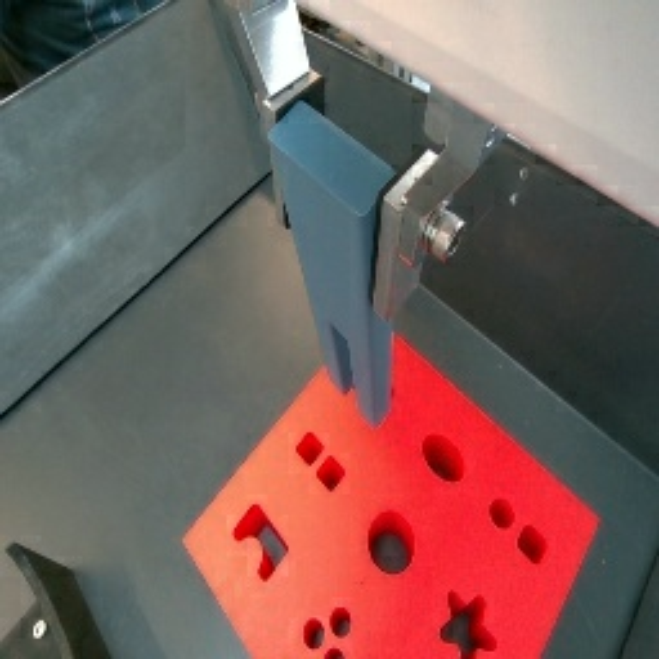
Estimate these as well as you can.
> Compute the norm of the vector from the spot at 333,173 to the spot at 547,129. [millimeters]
approximately 60 millimeters
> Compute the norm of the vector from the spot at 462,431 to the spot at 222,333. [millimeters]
approximately 271 millimeters
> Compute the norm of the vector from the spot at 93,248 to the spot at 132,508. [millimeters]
approximately 241 millimeters
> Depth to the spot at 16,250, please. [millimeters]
approximately 439 millimeters
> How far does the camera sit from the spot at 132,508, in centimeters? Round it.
approximately 38 centimeters
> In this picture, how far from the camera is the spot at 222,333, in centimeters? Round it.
approximately 46 centimeters
